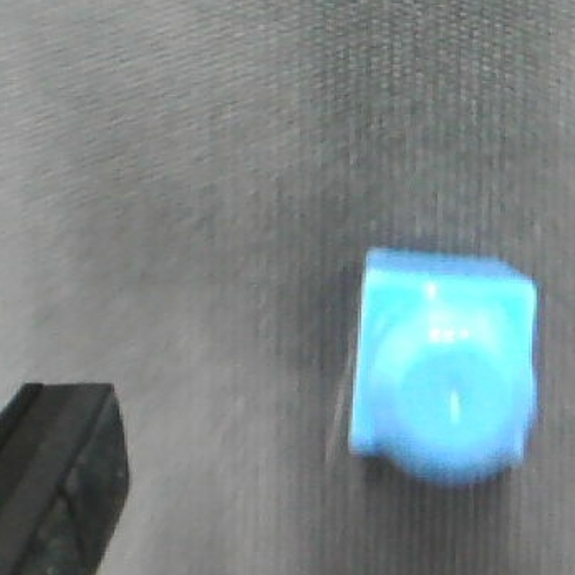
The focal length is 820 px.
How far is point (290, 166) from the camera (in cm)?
17.9
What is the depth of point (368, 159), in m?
0.18
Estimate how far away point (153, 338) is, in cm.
17.9
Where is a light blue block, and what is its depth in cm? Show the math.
Pixel: (444, 367)
Opposite edges: (356, 361), (534, 376)
Size in pixels = √((534 − 356)² + (376 − 361)²) = 179 px
Real size ≈ 3.1 cm
Depth = focal length × real size / size in pixels = 820 × 3.1 / 179 = 14.2 cm
